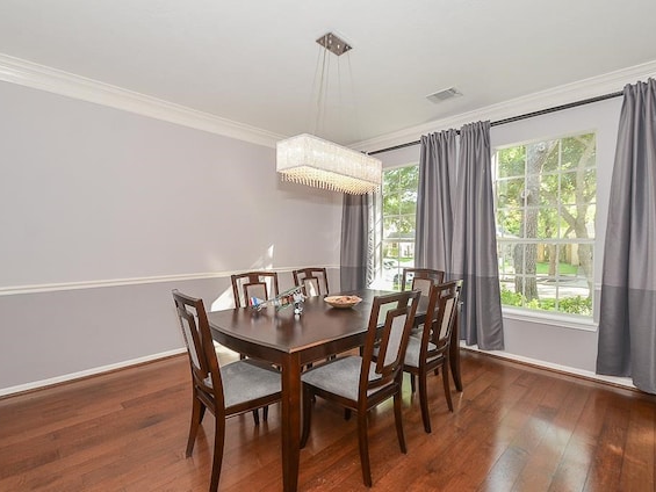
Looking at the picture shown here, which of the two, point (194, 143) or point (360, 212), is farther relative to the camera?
point (360, 212)

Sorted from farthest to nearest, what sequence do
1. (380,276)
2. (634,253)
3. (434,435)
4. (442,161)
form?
(380,276)
(442,161)
(634,253)
(434,435)

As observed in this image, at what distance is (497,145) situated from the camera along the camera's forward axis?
365 centimetres

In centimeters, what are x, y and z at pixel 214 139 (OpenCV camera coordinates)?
(-135, -126, 394)

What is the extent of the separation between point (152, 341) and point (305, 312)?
6.67 feet

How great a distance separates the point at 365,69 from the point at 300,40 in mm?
652

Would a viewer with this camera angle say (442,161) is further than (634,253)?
Yes

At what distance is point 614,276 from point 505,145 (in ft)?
5.34

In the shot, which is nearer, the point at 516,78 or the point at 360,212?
the point at 516,78

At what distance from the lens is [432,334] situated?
2538 millimetres

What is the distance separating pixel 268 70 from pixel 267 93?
1.44 feet

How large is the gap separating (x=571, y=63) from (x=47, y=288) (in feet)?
15.8

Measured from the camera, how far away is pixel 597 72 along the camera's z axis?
2886 mm

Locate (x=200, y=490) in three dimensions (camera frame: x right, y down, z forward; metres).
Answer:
(-0.67, 1.27, 1.72)

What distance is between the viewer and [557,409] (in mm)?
2566

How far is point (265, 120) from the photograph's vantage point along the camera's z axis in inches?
156

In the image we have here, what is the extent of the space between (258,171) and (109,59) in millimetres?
1985

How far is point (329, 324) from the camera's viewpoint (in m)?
2.13

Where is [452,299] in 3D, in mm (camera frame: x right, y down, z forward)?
(911, 396, 2453)

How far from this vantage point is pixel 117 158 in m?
3.22

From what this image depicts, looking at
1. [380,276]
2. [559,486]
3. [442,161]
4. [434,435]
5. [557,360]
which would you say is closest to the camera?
[559,486]

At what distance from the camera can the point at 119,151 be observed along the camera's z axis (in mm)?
3224

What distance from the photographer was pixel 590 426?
234cm
